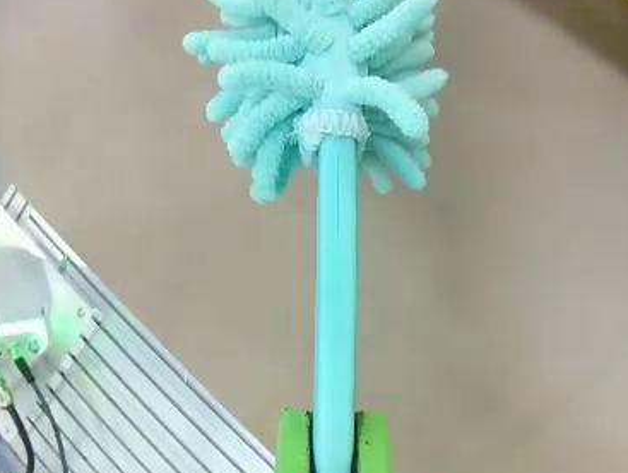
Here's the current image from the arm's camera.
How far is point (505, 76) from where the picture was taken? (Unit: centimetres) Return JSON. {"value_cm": 44.4}
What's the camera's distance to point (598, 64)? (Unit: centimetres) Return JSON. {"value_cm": 41.6}
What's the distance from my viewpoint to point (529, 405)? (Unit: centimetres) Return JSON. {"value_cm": 42.2}
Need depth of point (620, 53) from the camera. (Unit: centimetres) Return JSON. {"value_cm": 40.9}
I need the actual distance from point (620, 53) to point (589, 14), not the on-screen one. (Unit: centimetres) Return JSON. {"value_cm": 3.8}
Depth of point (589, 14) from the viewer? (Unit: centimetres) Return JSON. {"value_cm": 41.9}
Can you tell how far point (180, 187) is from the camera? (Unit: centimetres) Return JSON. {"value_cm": 55.5}
